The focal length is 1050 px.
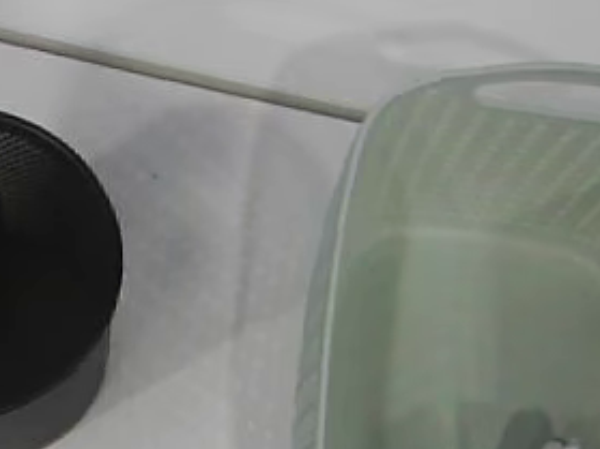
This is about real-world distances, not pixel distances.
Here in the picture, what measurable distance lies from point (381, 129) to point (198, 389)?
114mm

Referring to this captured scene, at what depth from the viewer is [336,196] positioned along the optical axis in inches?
12.30

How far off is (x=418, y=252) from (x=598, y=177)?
0.070 meters

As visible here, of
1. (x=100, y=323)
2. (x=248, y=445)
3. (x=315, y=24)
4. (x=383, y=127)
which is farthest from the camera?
(x=315, y=24)

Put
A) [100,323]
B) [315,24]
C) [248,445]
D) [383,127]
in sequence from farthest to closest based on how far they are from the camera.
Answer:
[315,24], [248,445], [383,127], [100,323]

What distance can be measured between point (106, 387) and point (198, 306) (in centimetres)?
4.4

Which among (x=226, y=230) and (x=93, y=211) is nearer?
(x=93, y=211)

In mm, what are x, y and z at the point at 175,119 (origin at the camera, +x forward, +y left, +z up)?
(399, 47, 39)

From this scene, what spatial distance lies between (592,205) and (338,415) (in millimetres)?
121

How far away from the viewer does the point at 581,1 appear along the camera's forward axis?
448 mm

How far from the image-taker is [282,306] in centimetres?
38.3

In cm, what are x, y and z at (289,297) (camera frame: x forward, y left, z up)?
(38.5, 0.4, -2.7)

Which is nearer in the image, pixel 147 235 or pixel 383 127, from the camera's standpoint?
pixel 383 127

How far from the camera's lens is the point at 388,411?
0.375 metres

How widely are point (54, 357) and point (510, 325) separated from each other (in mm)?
167

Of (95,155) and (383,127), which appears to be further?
(95,155)

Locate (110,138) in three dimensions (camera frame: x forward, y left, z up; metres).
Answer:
(0.392, 0.070, 0.031)

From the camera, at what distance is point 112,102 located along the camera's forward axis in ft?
1.300

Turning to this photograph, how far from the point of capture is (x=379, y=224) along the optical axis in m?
0.390

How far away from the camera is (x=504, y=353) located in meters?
0.391

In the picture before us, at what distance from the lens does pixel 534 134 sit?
1.149ft

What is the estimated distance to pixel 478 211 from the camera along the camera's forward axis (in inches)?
15.54

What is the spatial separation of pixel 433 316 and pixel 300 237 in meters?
0.058
